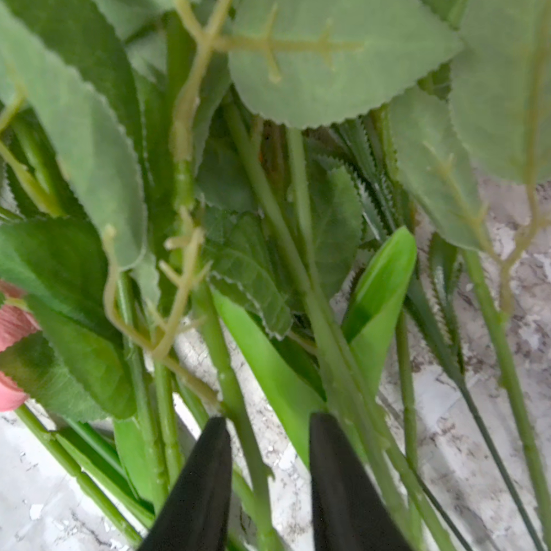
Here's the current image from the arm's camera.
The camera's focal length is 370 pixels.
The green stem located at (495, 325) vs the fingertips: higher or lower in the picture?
higher
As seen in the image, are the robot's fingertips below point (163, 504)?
no
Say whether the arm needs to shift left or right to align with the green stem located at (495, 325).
right
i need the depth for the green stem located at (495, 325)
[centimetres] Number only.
12.5
